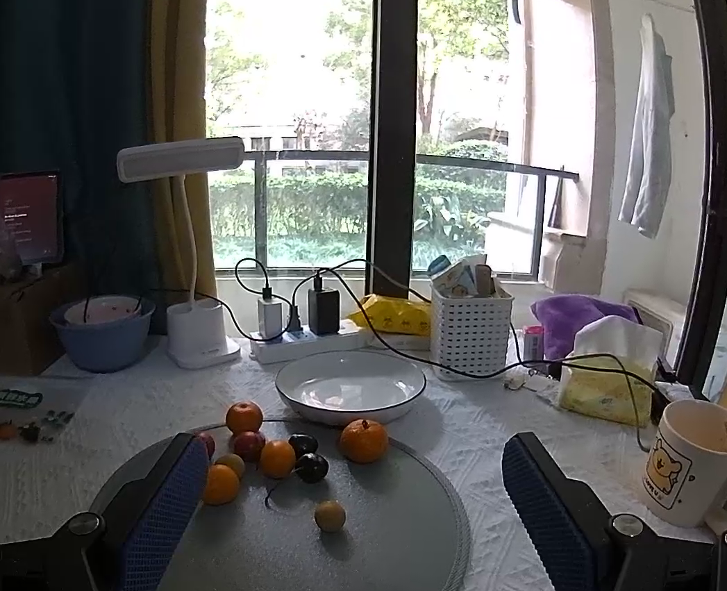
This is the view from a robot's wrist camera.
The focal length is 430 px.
1. Taking 500 centimetres as the threshold, is the spot at (592, 67) beyond it from the camera?
No
2. Identify whichever of the spot at (34, 244) and the spot at (561, 440) lies farther from the camera.
The spot at (34, 244) is more distant.
3. How far would I have to move to get from the spot at (349, 448) to the spot at (592, 67) in a straight line?
About 235.4 centimetres, straight-line.
4. Is the spot at (349, 448) out past 20 centimetres from the camera?
Yes
5. What depth would a depth sensor at the camera report for the spot at (316, 280)?
About 64.1 centimetres from the camera.
6. Compute the depth of the spot at (389, 98) in camera coordinates.
About 65.1 centimetres.
7. How far is the spot at (482, 69) to the spot at (34, 244)?
approx 215.1 centimetres
